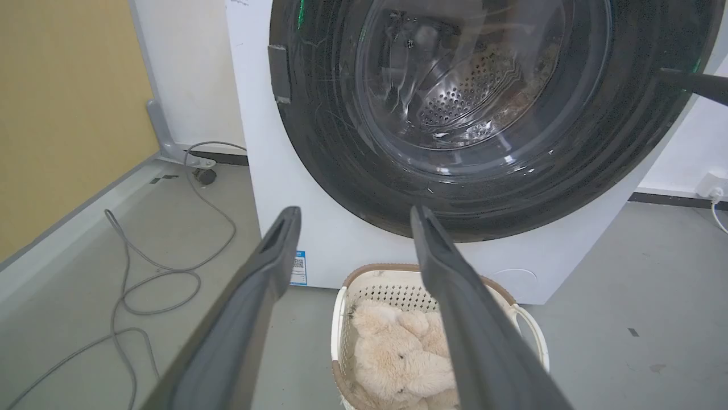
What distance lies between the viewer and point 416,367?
1.235 ft

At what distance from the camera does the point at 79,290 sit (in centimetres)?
58.0

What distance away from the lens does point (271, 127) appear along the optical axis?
14.94 inches

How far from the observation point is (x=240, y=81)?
34.6 centimetres

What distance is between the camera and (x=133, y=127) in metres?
0.803

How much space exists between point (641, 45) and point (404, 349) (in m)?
0.475

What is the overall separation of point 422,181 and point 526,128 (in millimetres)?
175

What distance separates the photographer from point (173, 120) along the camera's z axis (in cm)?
94.4

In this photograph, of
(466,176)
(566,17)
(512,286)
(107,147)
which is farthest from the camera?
(107,147)

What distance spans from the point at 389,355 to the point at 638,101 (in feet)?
1.478

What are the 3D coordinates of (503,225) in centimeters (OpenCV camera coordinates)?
(21.7, 3.9, 42.3)

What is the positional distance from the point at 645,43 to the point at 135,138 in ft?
3.721

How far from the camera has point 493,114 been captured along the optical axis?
1.327 ft

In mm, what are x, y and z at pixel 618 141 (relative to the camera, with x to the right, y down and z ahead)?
(328, -75, 341)

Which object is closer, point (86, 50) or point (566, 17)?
point (566, 17)

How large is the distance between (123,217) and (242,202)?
0.328 metres

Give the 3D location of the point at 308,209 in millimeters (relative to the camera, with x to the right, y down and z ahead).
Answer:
(-89, 16, 464)

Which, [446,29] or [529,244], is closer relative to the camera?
[446,29]

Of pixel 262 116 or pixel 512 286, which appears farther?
pixel 512 286

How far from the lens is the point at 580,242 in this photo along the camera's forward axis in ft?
1.583

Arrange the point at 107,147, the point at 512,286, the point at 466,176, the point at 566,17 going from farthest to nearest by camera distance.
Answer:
the point at 107,147 → the point at 512,286 → the point at 466,176 → the point at 566,17

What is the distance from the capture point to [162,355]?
0.492 m

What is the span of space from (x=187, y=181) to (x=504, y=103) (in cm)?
96.4
